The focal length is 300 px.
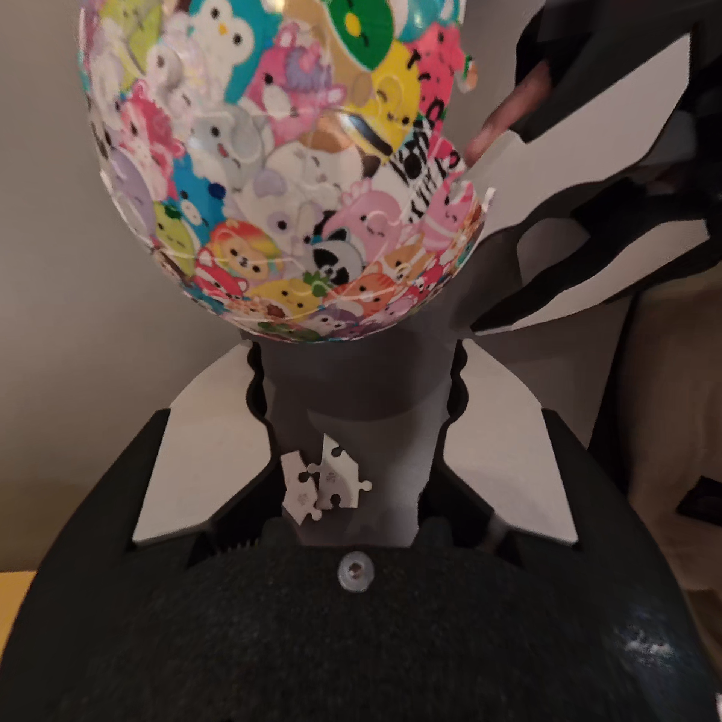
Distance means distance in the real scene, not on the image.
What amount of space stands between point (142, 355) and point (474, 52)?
291 mm

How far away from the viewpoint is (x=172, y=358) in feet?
0.553

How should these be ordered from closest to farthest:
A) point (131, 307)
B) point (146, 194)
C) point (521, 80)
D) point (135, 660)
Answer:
point (135, 660) < point (146, 194) < point (521, 80) < point (131, 307)

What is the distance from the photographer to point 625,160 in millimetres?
97

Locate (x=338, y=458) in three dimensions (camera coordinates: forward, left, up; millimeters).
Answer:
(168, 13, -54)

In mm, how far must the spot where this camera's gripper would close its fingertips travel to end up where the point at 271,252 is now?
78

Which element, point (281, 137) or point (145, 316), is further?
point (145, 316)

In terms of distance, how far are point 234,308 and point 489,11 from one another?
0.292 meters

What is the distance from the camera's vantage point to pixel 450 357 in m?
0.182

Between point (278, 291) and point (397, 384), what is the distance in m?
0.114

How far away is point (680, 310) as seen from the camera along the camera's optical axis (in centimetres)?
20.5

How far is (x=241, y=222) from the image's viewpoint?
0.064m

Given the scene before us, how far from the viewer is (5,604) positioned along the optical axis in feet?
0.448

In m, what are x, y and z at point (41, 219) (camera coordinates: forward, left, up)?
(0.171, 0.180, 0.080)

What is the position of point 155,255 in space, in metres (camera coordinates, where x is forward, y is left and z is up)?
(0.082, 0.055, 0.028)

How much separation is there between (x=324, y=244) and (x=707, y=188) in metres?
0.141

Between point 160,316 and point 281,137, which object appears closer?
point 281,137

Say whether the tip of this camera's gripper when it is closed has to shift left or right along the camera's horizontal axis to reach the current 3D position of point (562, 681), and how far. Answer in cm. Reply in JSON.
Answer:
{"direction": "right", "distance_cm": 2.7}

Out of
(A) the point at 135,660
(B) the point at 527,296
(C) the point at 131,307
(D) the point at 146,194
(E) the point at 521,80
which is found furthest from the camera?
(C) the point at 131,307

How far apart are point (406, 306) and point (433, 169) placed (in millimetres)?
38

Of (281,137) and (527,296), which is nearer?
(281,137)

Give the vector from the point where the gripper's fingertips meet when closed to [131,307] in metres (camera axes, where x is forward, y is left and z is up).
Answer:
(0.027, 0.128, 0.020)

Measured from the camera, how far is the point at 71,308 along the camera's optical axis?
167mm

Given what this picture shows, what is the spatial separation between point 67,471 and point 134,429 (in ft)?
0.122

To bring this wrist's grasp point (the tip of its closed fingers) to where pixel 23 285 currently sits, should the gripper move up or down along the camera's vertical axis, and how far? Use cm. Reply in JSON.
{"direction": "up", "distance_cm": 3.2}

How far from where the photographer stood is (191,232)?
68 mm

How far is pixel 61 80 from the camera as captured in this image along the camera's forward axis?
181 millimetres
